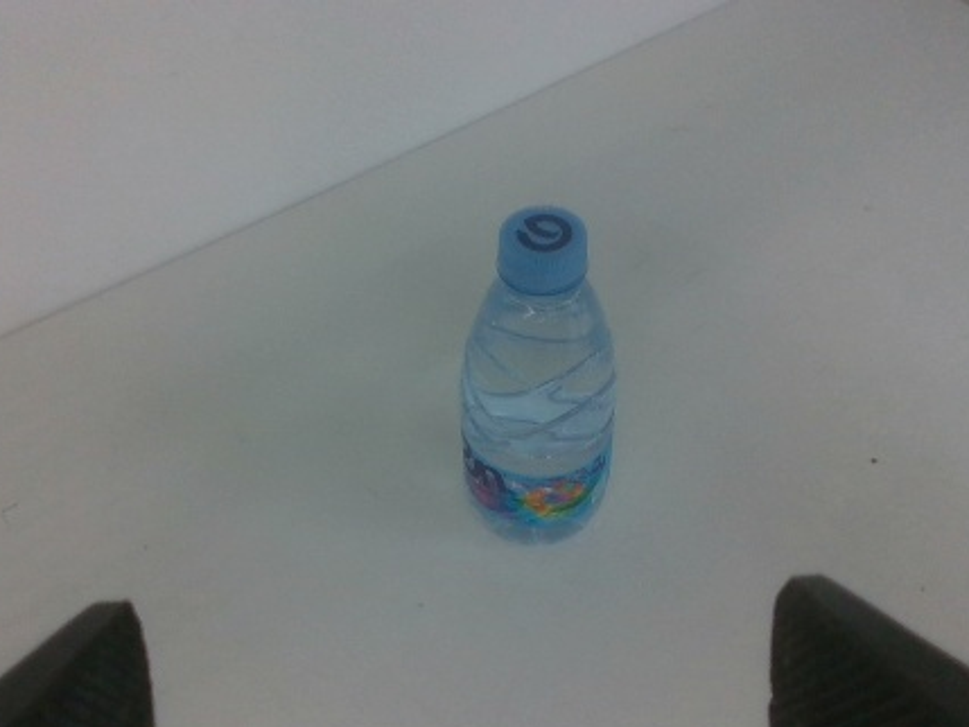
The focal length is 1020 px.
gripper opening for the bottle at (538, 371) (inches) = 2.4
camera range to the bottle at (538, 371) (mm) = 378
